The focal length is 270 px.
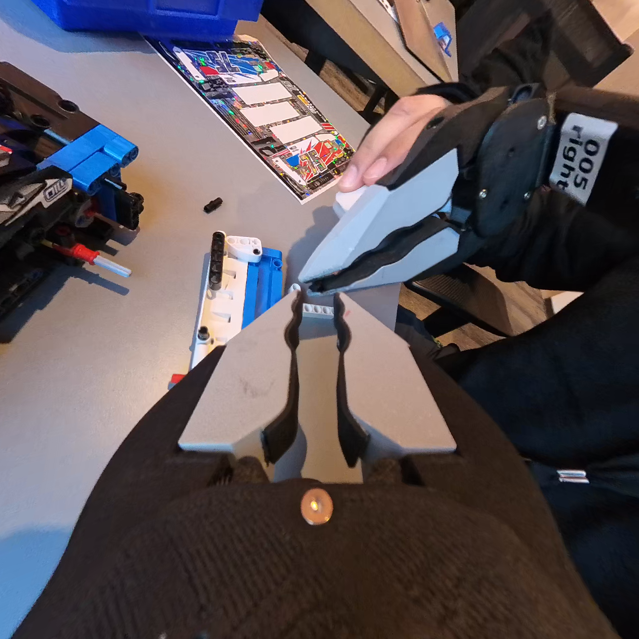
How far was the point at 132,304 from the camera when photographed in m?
0.15

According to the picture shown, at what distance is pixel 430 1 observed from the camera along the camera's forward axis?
76.3 cm

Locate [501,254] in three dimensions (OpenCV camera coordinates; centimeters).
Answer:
(23.5, -8.4, 34.7)

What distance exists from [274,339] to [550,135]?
0.19 metres

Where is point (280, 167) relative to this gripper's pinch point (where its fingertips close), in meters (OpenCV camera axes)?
(-0.038, -0.132, 0.107)

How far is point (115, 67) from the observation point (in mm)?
203

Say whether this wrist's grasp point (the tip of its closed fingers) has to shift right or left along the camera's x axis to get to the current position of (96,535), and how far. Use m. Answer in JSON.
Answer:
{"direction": "left", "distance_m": 0.041}

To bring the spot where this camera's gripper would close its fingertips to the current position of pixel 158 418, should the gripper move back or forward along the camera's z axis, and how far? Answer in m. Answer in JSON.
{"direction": "back", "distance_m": 0.083}

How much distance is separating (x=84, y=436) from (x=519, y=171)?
10.26 inches

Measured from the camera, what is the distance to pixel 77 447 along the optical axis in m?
0.12

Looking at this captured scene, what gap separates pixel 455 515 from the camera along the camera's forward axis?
4.9 centimetres

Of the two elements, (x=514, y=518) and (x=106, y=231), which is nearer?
(x=514, y=518)

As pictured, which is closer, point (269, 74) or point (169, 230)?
point (169, 230)

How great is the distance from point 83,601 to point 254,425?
0.121 feet

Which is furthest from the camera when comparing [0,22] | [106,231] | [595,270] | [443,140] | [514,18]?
[514,18]

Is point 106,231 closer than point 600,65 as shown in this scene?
Yes

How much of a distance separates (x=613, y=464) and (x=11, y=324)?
343mm

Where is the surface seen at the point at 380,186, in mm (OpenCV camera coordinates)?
(31, -67, 136)

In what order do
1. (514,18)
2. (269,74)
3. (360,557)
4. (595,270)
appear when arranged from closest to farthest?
(360,557)
(595,270)
(269,74)
(514,18)

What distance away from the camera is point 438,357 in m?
0.38

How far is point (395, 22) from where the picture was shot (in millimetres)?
408

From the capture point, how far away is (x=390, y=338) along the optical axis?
0.10 metres

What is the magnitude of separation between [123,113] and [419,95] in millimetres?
205

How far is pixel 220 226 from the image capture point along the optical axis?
0.648 ft

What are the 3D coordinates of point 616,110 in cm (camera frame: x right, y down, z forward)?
(13.6, -9.6, 12.3)

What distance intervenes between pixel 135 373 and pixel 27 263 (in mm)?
67

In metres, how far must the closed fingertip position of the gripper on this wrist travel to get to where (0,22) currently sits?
0.27
